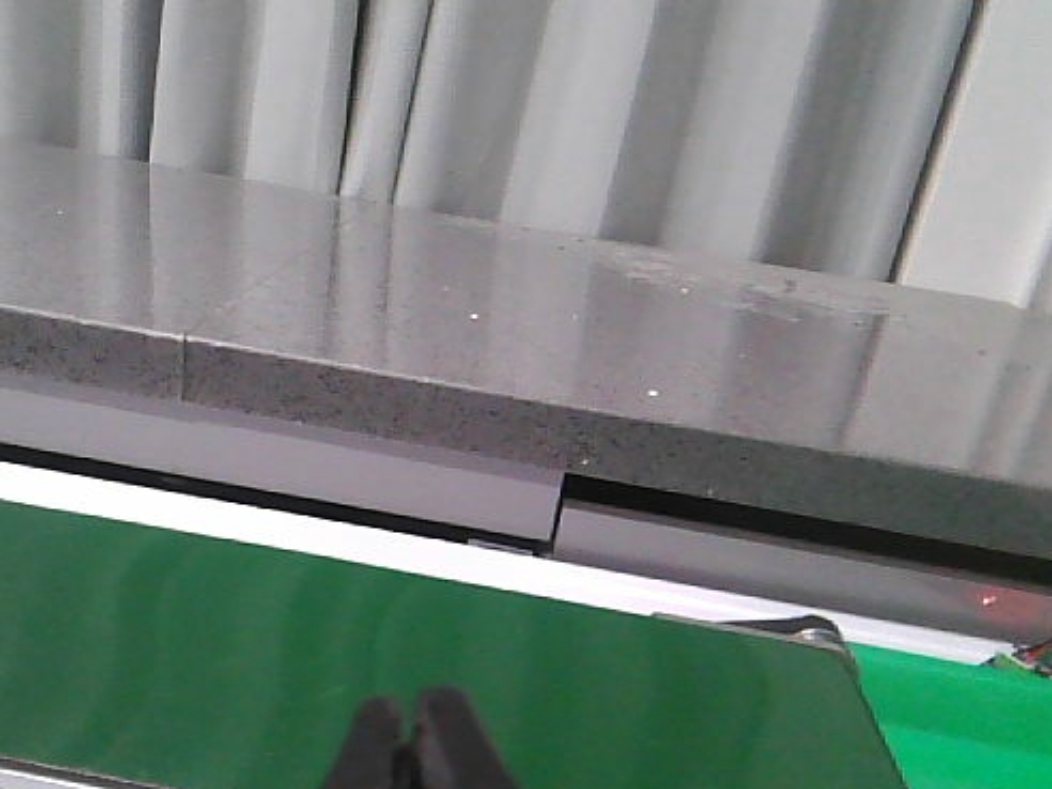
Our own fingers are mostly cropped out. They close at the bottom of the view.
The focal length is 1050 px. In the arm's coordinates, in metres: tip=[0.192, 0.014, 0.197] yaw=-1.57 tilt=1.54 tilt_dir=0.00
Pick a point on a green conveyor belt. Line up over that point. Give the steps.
Green conveyor belt: pixel (60, 640)
Where the gripper would land: below the picture
Gap right in the picture ≈ -0.107 m
Gap up in the picture ≈ 0.206 m
Picture right, in the arm's axes = (cos(yaw), sin(yaw)) = (cos(-1.57), sin(-1.57)) = (0.001, -1.000)
Picture up, in the arm's axes = (-sin(yaw), cos(yaw)) = (1.000, 0.001)
Move = gap right × picture right + gap up × picture up = -0.107 × (0.001, -1.000) + 0.206 × (1.000, 0.001) = (0.206, 0.107) m
Goal = tip + move = (0.192, 0.014) + (0.206, 0.107) = (0.398, 0.121) m
Distance to move = √(0.206² + 0.107²) = 0.232 m
Lined up to begin with (within 0.02 m)? 0.232 ≥ 0.02, so no
